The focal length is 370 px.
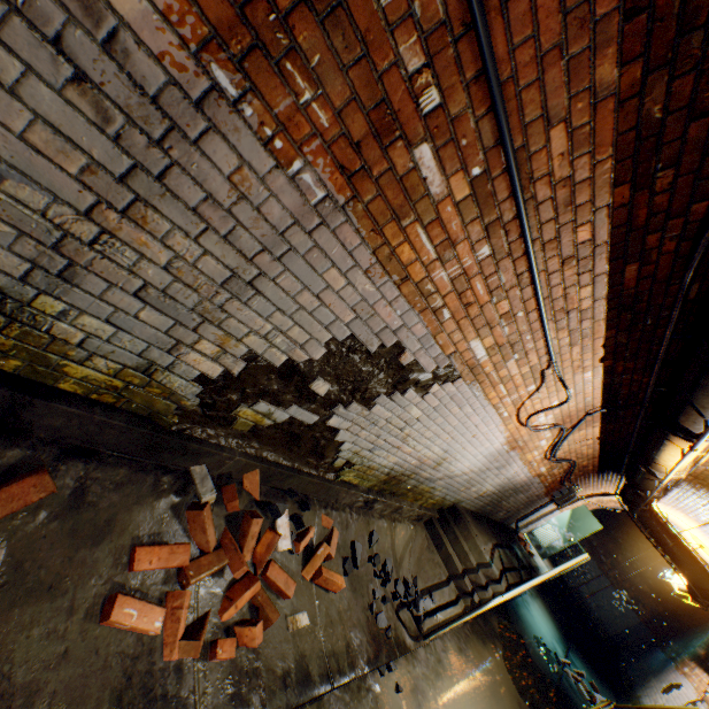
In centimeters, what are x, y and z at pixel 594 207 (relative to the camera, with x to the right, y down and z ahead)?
(132, -81, 204)

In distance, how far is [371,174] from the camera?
1.57 meters

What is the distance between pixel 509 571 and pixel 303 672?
5.14m

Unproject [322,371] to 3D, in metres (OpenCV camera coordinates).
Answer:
(-0.21, 0.11, 2.41)

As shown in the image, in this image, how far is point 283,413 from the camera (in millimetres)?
2543

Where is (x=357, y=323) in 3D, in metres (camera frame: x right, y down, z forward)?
(0.02, -0.19, 2.19)

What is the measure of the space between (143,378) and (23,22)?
4.58 feet

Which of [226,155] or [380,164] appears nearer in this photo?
[226,155]

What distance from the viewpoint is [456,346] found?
277 centimetres

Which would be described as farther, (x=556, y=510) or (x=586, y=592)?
(x=586, y=592)

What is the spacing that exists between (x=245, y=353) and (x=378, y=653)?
3299 mm

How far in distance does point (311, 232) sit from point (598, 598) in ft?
68.6

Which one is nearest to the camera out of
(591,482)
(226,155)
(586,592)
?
(226,155)

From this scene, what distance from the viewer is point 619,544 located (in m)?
16.3

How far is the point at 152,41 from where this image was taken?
105 centimetres

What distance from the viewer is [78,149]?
45.9 inches

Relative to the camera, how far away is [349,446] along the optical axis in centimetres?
329

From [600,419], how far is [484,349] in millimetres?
3367

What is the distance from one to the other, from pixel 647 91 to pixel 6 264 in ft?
8.54

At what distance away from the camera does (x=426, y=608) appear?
15.4ft

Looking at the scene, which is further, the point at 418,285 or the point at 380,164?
the point at 418,285

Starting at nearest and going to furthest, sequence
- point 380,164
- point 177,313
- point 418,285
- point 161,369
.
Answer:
point 380,164 → point 177,313 → point 161,369 → point 418,285

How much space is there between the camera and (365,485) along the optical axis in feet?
13.6
